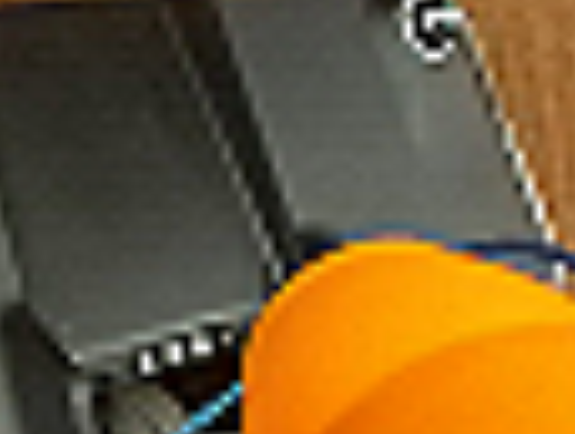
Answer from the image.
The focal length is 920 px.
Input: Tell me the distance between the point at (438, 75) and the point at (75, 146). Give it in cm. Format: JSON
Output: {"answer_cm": 30.1}
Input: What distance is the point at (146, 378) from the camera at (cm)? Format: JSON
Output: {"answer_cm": 50.1}
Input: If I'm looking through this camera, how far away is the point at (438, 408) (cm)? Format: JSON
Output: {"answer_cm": 14.6}
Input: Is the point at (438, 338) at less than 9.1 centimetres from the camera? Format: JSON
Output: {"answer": false}
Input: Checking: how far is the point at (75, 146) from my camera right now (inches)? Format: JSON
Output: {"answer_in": 22.2}
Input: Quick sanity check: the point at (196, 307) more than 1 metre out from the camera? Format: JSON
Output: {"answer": false}
